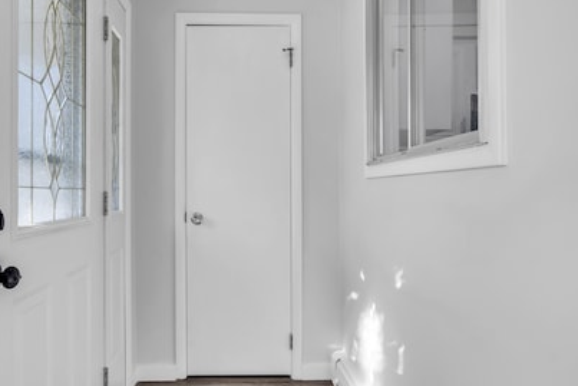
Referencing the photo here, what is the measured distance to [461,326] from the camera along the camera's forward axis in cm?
146

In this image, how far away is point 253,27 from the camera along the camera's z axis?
3088mm

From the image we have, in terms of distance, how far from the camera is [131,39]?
2.90m

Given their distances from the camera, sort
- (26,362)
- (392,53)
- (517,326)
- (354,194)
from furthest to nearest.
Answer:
(354,194) → (392,53) → (26,362) → (517,326)

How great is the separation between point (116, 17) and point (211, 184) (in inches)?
40.7

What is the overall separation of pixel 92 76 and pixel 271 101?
118cm

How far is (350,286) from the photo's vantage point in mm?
2863

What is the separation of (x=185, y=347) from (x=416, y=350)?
65.6 inches

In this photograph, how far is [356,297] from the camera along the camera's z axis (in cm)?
273

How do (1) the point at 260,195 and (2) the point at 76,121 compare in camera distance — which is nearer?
(2) the point at 76,121

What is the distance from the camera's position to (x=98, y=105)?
88.4 inches

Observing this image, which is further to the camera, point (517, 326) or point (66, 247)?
point (66, 247)

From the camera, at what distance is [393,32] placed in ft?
7.32

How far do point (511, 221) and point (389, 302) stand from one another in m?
1.00

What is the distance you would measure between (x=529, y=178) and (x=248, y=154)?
2098 millimetres

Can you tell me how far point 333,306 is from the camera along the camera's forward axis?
3.15 m

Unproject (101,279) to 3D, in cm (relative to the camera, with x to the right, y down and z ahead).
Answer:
(-83, 38, 230)

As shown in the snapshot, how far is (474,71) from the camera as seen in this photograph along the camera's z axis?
1436 mm

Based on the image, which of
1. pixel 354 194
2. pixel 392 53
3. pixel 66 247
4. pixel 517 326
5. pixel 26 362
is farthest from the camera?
pixel 354 194

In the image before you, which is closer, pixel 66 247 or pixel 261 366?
pixel 66 247

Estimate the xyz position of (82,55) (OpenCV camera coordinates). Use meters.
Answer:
(-0.82, -0.55, 2.06)

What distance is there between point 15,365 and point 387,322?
4.41ft

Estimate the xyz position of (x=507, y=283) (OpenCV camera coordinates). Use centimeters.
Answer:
(47, 20, 122)
